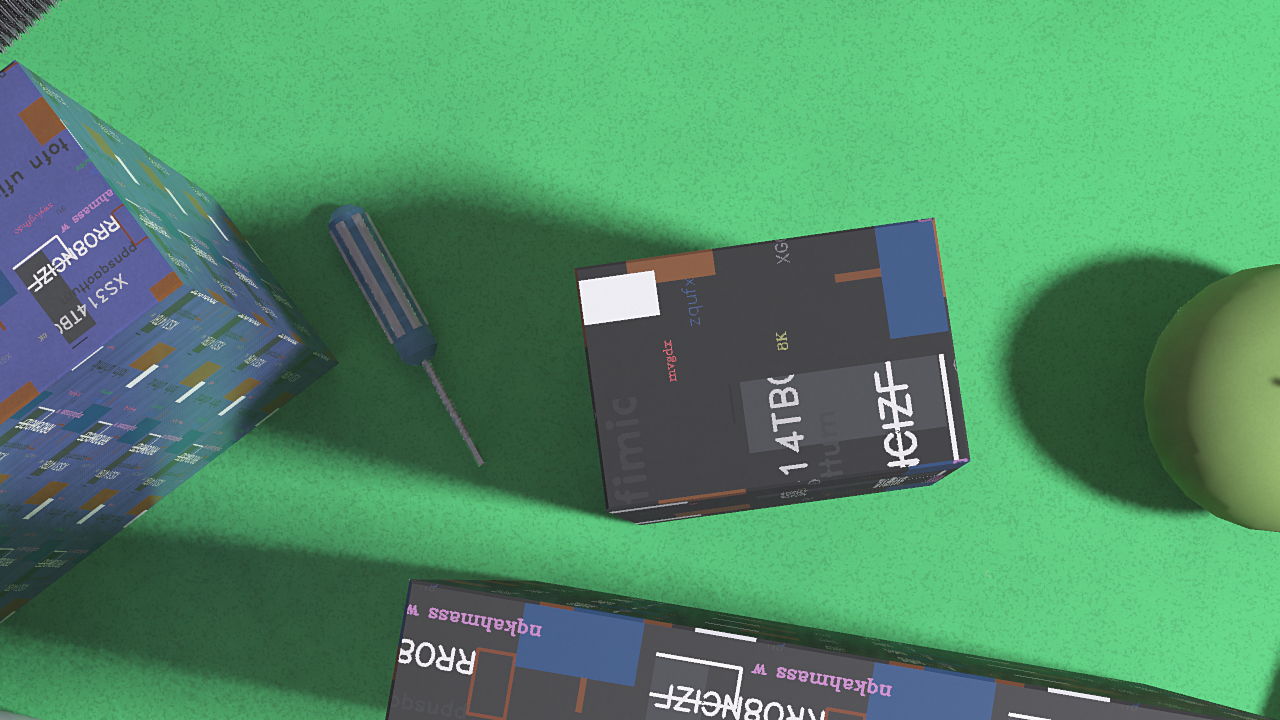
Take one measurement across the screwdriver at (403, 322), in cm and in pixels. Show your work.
True span ≈ 9.5 cm
Opposite edges: (340, 208), (482, 464)
Span in the image = sqrt((482 - 340)^2 + (464 - 208)^2) = 293 px
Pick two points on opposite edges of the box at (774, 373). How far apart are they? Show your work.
True span ≈ 9.4 cm
Opposite edges: (592, 399), (953, 348)
Span in the image = sqrt((953 - 592)^2 + (399 - 348)^2) = 365 px
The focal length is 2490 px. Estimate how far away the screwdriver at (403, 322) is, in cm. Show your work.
Distance = focal length * true span / span in the image = 2490 * 9.5 / 293 = 80.7 cm
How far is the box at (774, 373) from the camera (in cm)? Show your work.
Distance = focal length * true span / span in the image = 2490 * 9.4 / 365 = 64.1 cm
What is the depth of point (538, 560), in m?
0.808
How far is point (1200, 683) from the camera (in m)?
0.793
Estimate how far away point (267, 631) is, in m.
0.811
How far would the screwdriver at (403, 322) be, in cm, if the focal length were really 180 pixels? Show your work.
Distance = focal length * true span / span in the image = 180 * 9.5 / 293 = 5.8 cm
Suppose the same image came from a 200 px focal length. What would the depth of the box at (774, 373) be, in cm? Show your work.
Distance = focal length * true span / span in the image = 200 * 9.4 / 365 = 5.2 cm
